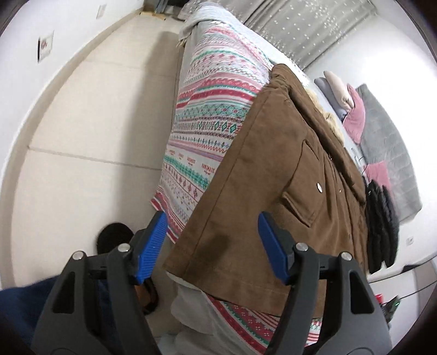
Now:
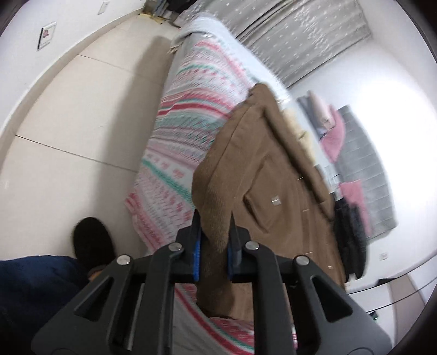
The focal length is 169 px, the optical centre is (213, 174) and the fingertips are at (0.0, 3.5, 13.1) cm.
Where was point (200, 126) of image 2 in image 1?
[227, 113]
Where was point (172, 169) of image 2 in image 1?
[200, 164]
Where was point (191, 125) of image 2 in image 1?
[216, 114]
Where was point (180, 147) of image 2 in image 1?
[206, 139]
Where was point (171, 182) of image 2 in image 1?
[200, 177]
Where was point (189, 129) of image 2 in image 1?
[214, 118]
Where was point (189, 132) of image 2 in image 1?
[214, 121]
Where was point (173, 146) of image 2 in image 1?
[198, 138]
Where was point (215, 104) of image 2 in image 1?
[240, 89]
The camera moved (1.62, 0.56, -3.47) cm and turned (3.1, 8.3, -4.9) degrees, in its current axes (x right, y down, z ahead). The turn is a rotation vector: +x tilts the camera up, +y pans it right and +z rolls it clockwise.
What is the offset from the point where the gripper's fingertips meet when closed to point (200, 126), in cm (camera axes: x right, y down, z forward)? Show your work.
Match in image 1: (227, 113)
Lens distortion: small
Without the rotation = (227, 113) rotated by (-3.1, -8.3, 4.9) degrees = (207, 124)
Parallax in x = 207 − 200 = 7 px, too small to triangulate
Depth ≈ 29.5 cm
Right of the camera ≈ -2.3 cm
Down from the camera ≈ -8.6 cm
Offset = (right, down, depth) − fingertips = (-2.3, -8.6, 29.5) − (0.0, 3.5, 13.1) = (-2.3, -12.1, 16.4) cm
Is that point where the fingertips would close? no
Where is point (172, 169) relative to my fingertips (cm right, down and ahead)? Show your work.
Match in image 1: (200, 164)
Lens distortion: small
Without the rotation = (200, 164) rotated by (-3.1, -8.3, 4.9) degrees = (176, 171)
Parallax in x = 176 − 172 = 4 px, too small to triangulate
Depth ≈ 31.9 cm
Right of the camera ≈ -7.9 cm
Down from the camera ≈ -0.9 cm
Offset = (right, down, depth) − fingertips = (-7.9, -0.9, 31.9) − (0.0, 3.5, 13.1) = (-7.9, -4.4, 18.8) cm
Is that point where the fingertips would close? no
